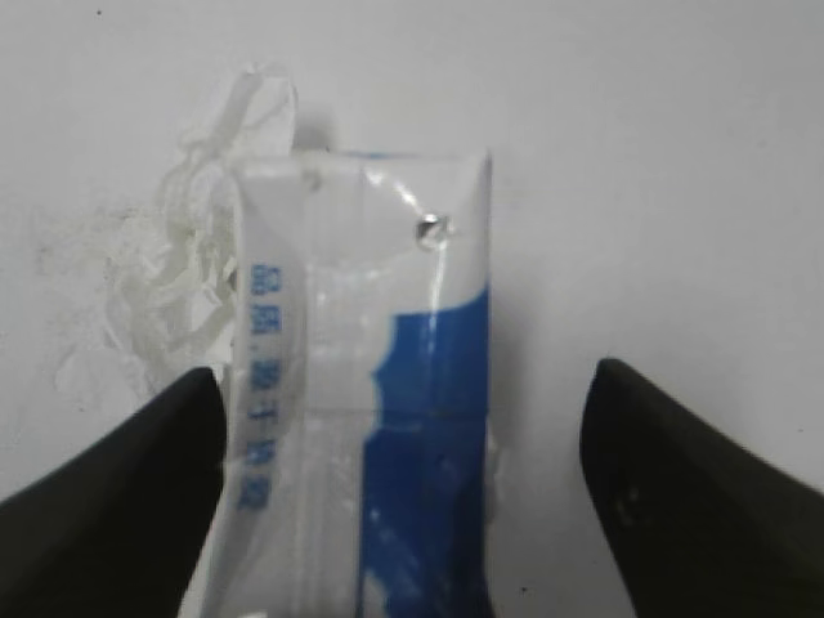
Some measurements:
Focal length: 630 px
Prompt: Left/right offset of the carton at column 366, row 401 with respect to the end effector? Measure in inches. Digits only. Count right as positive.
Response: -0.2

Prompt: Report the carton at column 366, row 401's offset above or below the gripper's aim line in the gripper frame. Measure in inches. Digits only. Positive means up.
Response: 1.2

